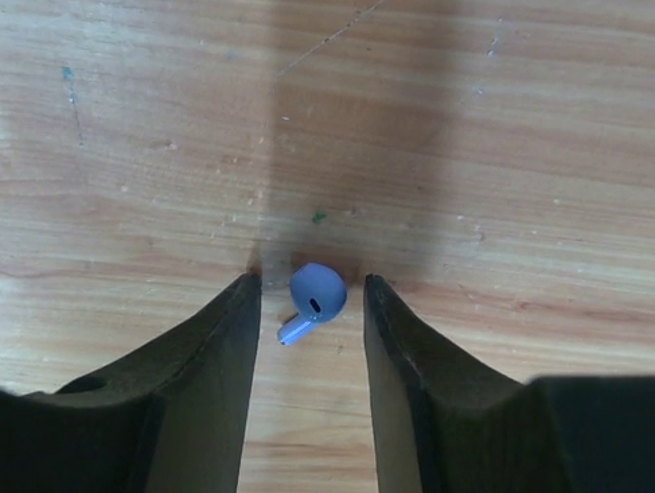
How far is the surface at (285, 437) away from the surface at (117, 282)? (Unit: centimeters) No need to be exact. 10
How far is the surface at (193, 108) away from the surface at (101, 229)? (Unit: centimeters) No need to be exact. 5
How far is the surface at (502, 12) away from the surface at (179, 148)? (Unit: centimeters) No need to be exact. 8
